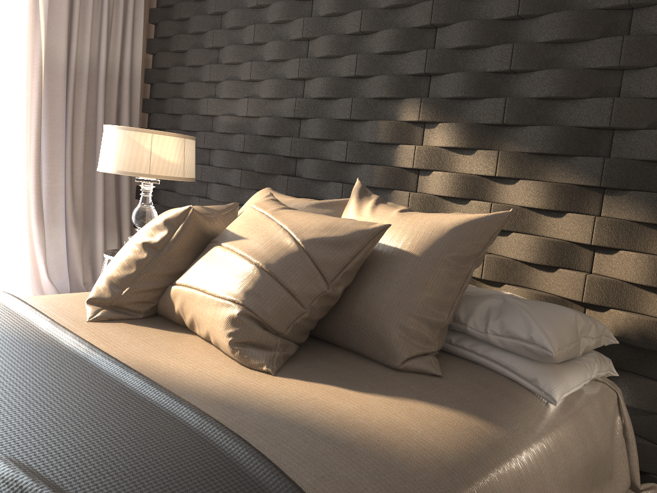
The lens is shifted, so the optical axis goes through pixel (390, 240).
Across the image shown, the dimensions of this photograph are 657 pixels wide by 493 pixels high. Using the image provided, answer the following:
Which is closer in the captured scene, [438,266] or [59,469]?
[59,469]

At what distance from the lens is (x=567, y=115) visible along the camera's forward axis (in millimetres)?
2007

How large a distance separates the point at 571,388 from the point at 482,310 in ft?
1.11

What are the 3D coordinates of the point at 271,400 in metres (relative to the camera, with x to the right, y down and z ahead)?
(-0.26, 0.35, 1.24)

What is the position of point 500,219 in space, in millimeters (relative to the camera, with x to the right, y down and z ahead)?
(326, -62, 1668)

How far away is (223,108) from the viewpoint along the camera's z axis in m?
3.32

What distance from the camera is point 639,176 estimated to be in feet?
6.04

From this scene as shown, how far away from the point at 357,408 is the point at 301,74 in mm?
2030

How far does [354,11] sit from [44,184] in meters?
2.26

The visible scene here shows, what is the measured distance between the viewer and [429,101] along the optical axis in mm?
2350

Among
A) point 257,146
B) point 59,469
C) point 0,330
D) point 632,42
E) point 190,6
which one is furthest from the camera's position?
point 190,6

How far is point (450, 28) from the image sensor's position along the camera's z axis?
7.56ft

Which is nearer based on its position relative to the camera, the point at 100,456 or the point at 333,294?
the point at 100,456

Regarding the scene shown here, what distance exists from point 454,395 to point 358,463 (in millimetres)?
429

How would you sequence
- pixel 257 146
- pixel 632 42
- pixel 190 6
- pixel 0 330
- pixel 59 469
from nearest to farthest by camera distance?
pixel 59 469
pixel 0 330
pixel 632 42
pixel 257 146
pixel 190 6

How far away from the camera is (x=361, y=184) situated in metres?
2.02

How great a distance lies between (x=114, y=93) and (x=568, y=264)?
3240 millimetres

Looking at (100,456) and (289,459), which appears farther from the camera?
(289,459)

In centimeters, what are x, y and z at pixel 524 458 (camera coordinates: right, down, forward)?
(30, 49, 127)

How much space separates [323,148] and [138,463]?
2064 millimetres

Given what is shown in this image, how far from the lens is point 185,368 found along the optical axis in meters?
1.38

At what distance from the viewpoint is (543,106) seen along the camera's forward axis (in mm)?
2059

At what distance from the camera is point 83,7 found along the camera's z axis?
358cm
